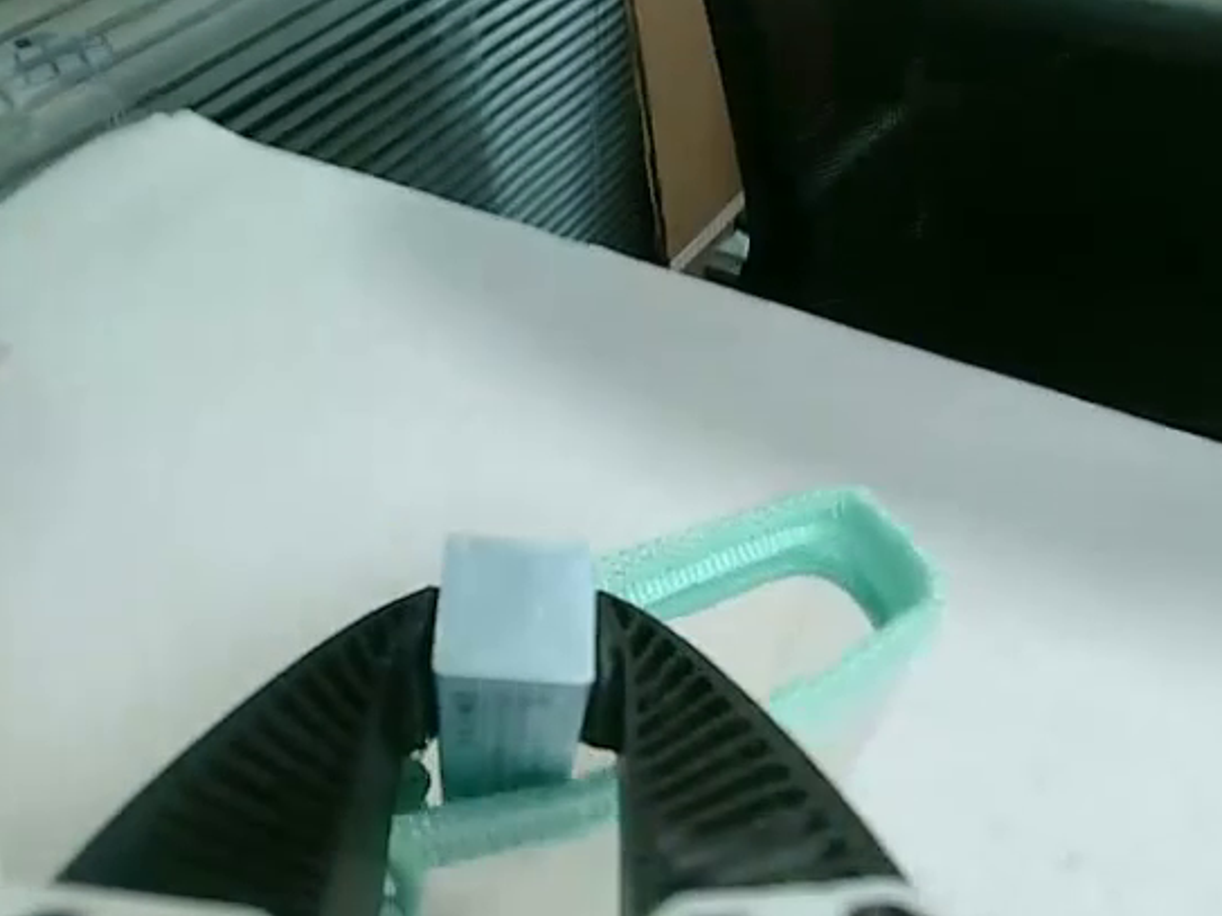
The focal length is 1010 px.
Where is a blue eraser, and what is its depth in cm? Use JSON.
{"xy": [511, 638], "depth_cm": 12.3}
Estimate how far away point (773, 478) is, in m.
0.425
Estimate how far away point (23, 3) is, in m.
0.670
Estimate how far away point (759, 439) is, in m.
0.439
